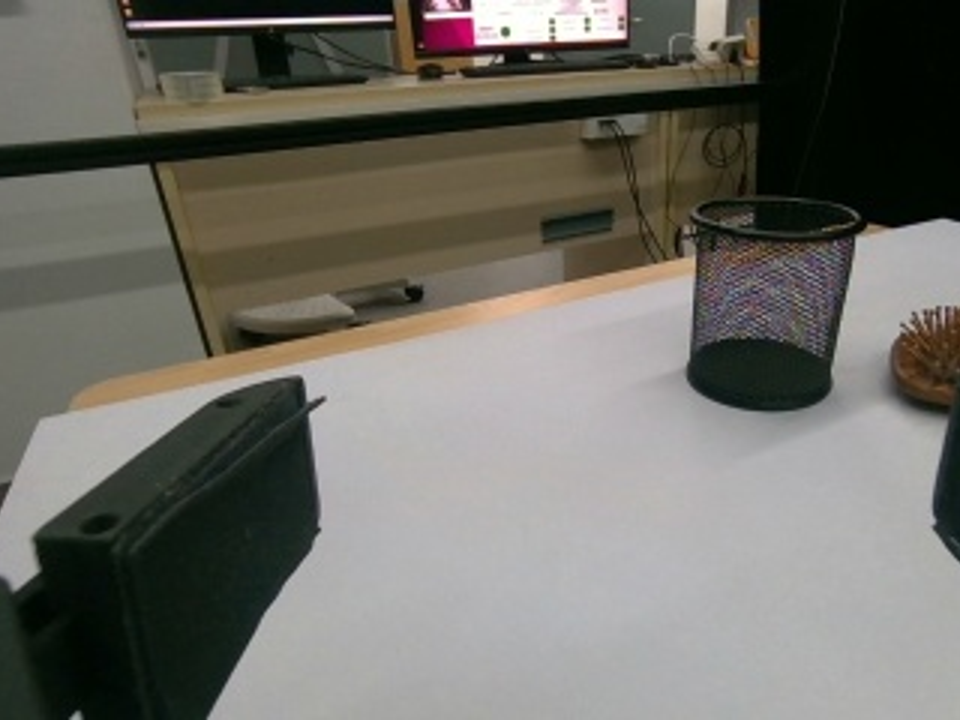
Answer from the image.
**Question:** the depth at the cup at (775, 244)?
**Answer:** Maybe 12.4 inches.

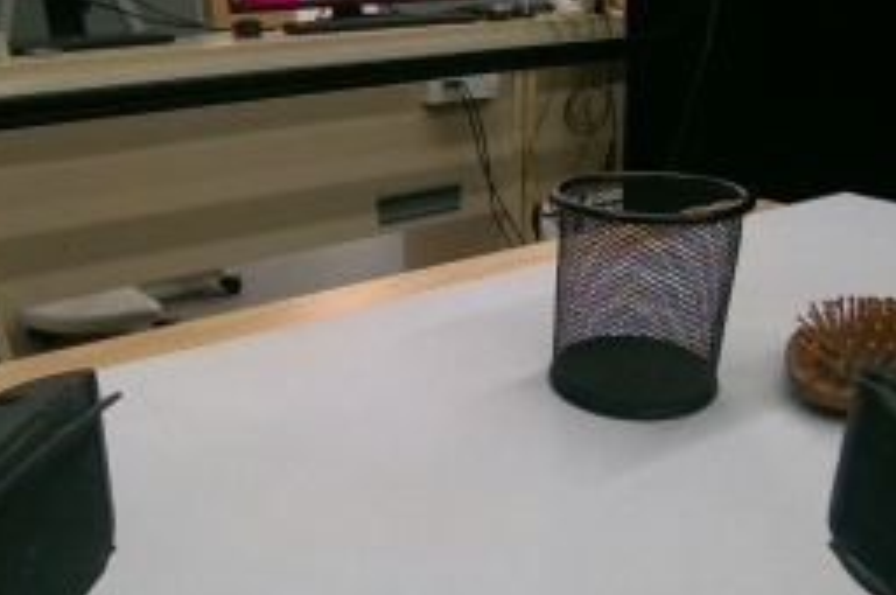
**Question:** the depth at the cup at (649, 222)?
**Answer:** Maybe 12.4 inches.

